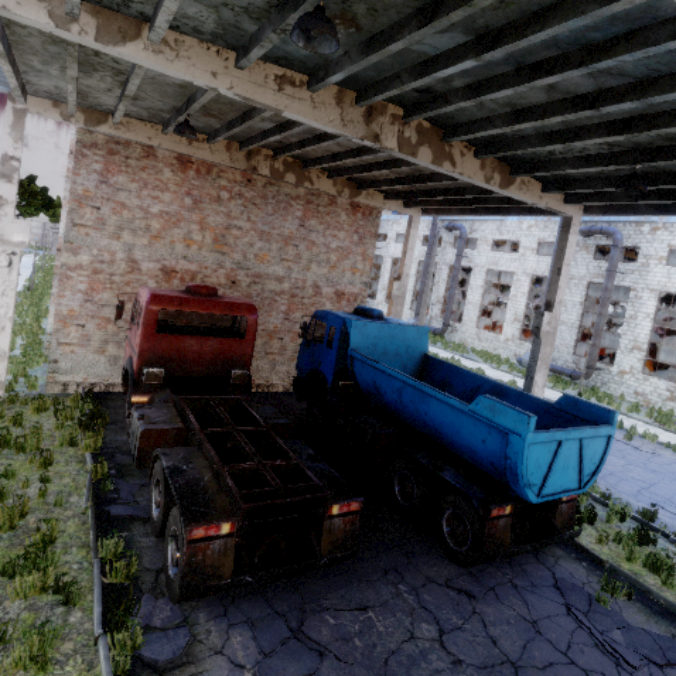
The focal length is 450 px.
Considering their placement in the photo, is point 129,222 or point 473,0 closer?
point 473,0

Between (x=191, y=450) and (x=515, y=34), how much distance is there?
8.08 metres

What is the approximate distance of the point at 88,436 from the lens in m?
11.1

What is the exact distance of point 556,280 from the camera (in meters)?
12.3

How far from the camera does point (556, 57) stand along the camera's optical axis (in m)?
5.76

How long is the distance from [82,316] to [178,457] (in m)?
7.91

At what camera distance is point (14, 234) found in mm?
11868

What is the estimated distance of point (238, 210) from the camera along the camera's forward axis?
1519cm

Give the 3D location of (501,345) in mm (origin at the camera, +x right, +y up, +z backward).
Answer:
(13145, -463, -35850)

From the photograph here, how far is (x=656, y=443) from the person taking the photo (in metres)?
19.2

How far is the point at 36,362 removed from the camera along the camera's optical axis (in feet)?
51.9

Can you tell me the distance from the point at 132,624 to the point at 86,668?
597 millimetres

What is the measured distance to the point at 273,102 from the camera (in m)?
7.40

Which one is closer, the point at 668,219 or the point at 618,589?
the point at 618,589

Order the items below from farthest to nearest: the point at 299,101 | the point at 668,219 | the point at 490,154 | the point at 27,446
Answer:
the point at 668,219
the point at 27,446
the point at 490,154
the point at 299,101

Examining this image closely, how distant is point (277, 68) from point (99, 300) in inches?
377

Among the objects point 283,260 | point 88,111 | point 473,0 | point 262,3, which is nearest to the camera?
point 473,0

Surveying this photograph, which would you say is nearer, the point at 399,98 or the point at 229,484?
the point at 229,484

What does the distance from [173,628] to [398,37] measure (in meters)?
8.26

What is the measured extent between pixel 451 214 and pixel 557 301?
5.88m

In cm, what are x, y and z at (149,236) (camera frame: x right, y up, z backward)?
(-582, 320, -1409)

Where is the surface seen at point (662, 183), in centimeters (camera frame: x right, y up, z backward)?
(661, 317, -868)

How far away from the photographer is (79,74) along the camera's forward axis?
9.17 m
